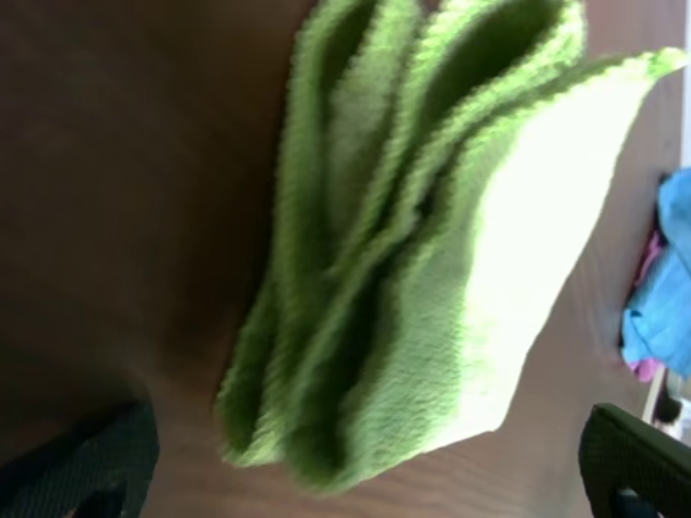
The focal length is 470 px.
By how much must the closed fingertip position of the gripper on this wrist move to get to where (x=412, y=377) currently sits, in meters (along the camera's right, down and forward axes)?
(0.013, -0.007, 0.009)

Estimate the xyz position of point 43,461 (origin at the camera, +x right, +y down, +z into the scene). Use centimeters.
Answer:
(-4.4, 3.0, 6.9)

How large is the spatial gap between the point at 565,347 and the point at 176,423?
0.335m

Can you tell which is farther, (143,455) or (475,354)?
(475,354)

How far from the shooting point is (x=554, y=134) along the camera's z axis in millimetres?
96

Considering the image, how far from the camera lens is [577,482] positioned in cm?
55.4

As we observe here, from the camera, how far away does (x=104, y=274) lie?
88mm

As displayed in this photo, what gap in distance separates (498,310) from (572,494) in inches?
21.00

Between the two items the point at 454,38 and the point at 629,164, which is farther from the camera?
the point at 629,164

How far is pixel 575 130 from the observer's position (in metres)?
0.099

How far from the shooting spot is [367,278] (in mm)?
91

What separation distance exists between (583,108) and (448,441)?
99 mm

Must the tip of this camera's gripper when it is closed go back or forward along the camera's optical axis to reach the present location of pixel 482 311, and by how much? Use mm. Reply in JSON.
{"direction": "forward", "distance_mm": 36}

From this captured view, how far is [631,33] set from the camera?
31.8 centimetres

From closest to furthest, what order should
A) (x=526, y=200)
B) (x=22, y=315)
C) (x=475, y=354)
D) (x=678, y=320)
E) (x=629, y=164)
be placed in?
1. (x=22, y=315)
2. (x=526, y=200)
3. (x=475, y=354)
4. (x=629, y=164)
5. (x=678, y=320)

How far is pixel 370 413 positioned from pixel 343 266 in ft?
0.096

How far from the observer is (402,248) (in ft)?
0.294

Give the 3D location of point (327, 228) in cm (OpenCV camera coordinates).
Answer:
(-0.4, -0.7, 10.3)

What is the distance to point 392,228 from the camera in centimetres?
8.8

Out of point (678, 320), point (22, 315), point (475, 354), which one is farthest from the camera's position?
point (678, 320)

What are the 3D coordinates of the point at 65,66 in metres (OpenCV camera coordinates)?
(-0.045, -0.031, 0.076)

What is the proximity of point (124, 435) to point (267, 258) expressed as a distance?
4.9cm

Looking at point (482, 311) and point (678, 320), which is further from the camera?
point (678, 320)

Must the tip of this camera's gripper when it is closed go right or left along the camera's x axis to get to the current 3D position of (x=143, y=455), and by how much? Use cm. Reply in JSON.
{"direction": "left", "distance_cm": 4.3}

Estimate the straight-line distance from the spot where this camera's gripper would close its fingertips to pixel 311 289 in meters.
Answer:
0.029

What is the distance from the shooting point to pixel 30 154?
0.075 m

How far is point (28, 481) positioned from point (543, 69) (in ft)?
0.340
